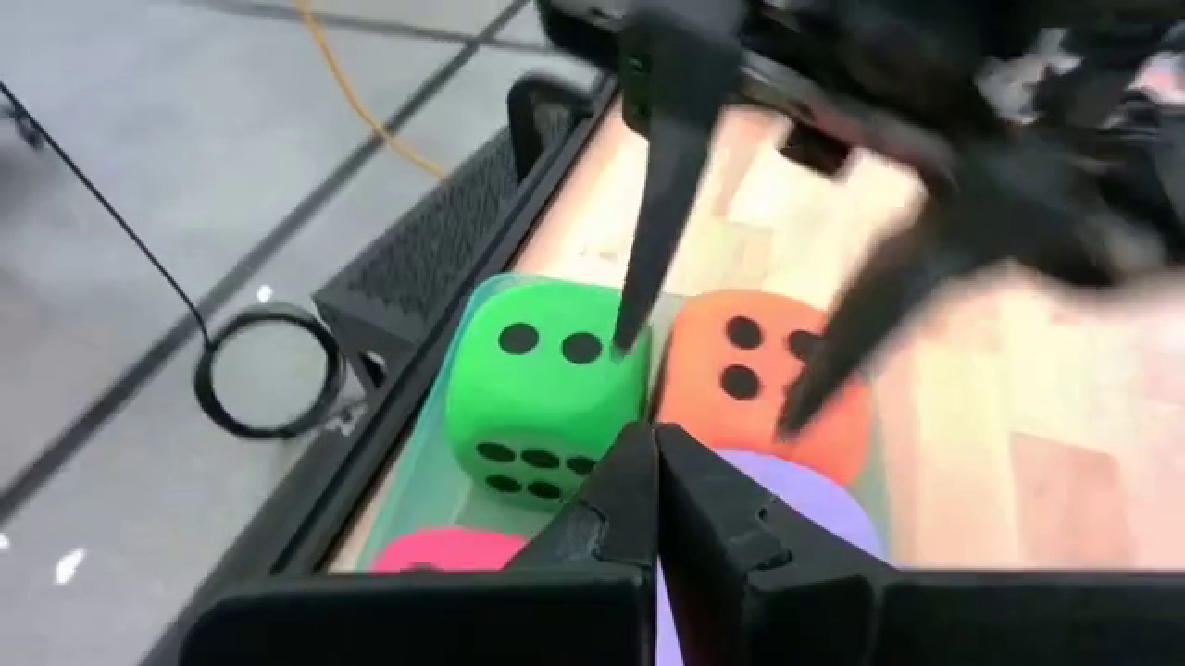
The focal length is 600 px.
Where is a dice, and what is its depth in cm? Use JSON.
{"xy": [545, 396], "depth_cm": 21.6}
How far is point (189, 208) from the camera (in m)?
1.760
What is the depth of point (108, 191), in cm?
182.0
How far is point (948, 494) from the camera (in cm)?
28.0
